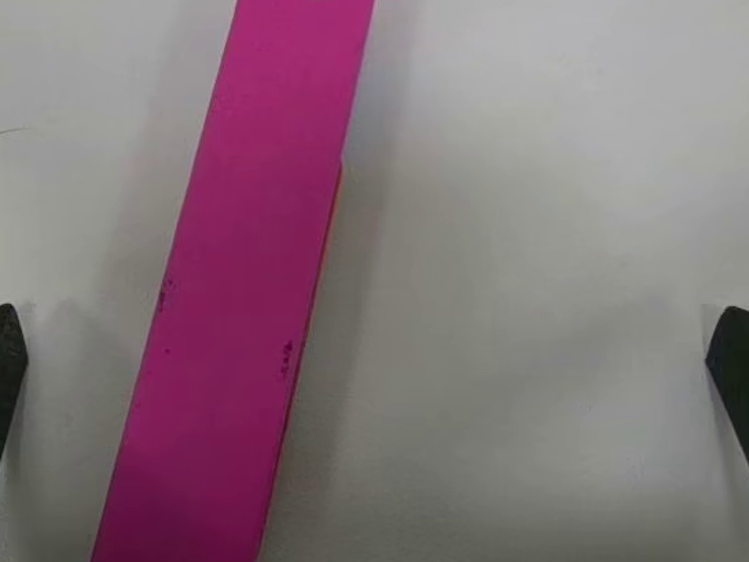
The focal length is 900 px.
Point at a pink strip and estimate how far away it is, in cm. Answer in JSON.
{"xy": [193, 477], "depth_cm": 11.3}
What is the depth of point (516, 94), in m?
0.14
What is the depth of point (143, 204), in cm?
13.8
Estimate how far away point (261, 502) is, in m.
0.11
